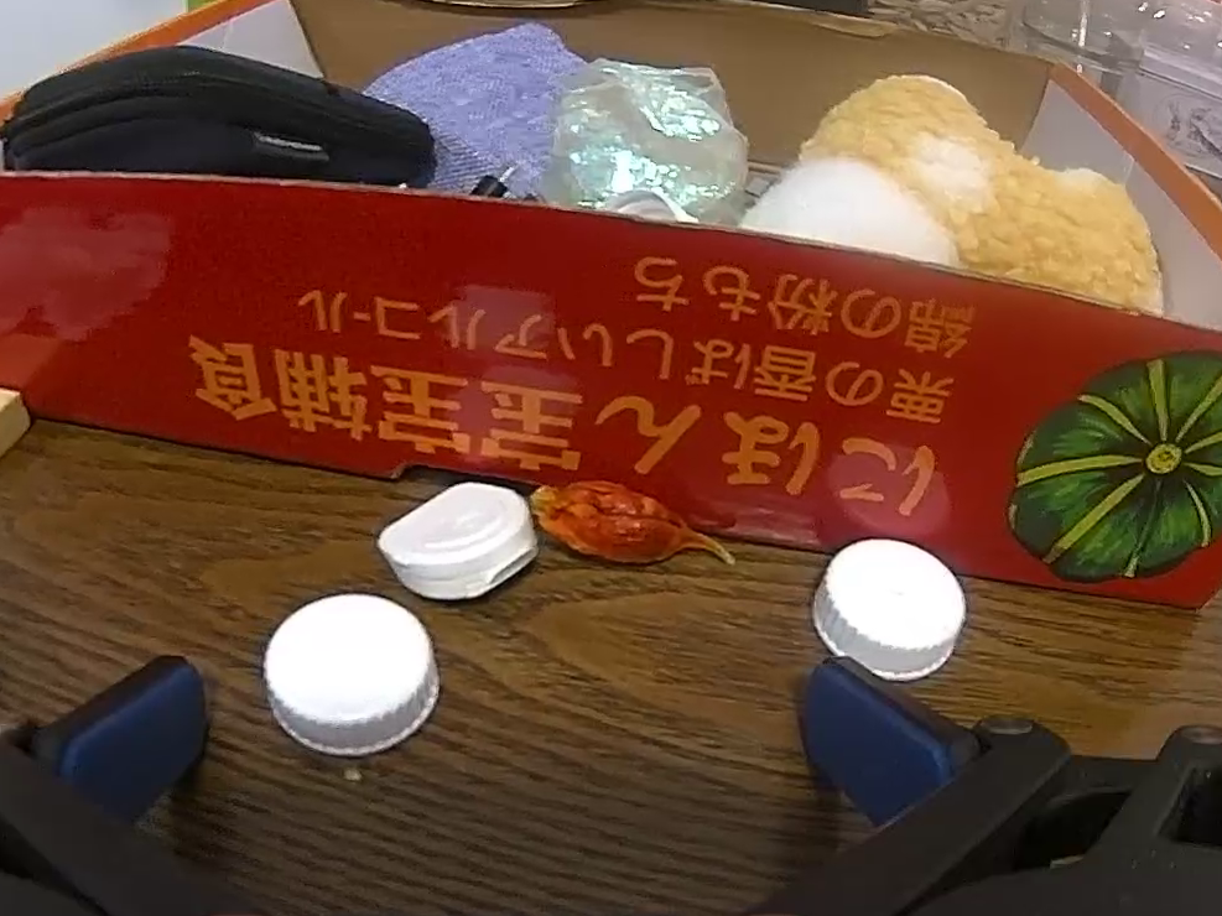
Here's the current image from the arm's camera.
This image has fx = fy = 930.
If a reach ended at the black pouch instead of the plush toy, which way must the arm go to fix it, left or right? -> Right.
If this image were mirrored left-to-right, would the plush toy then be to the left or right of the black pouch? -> Left.
